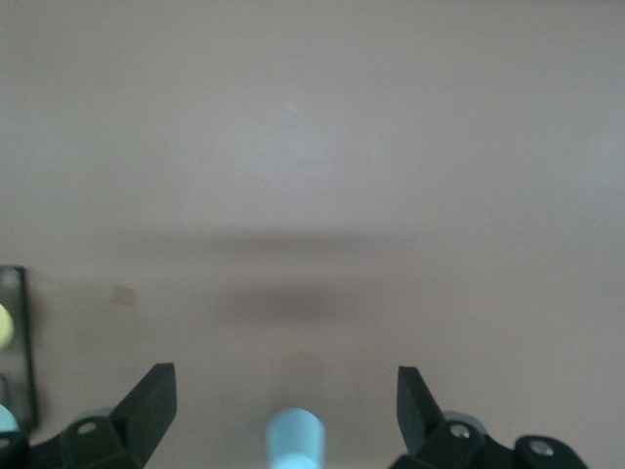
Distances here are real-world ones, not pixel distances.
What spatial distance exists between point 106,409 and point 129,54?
1.526ft

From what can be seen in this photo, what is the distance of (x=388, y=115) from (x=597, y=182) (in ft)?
1.003

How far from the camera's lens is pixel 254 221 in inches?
19.37

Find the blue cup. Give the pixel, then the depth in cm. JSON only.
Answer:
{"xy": [294, 438], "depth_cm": 46.6}

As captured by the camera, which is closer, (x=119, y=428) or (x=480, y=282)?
(x=119, y=428)

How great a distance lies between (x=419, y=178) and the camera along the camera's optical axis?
0.499 metres

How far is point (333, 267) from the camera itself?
506mm

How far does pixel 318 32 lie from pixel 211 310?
381 mm

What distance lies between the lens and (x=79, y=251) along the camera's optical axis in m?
0.482

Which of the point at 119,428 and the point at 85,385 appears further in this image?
the point at 85,385

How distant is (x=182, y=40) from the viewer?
459 mm

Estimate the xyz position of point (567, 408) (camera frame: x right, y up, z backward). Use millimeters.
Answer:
(374, -256, -553)

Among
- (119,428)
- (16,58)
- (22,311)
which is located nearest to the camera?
(119,428)

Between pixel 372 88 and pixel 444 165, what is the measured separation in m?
0.138

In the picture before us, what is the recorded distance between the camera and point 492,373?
540 millimetres

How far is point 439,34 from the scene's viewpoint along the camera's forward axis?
1.565ft

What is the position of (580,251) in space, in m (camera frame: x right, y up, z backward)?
(0.372, -0.022, -0.525)

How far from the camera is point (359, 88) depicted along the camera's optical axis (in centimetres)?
47.9
